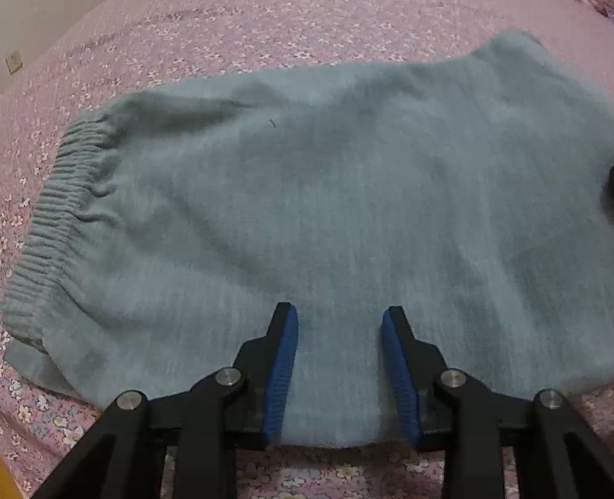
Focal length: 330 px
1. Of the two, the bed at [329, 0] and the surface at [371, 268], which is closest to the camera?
The surface at [371, 268]
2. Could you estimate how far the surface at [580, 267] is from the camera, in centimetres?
11 cm
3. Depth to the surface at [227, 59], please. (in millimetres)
222 mm
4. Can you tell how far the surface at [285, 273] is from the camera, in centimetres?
12 cm
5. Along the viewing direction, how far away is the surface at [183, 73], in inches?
8 in
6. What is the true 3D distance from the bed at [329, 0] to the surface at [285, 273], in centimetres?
34 cm
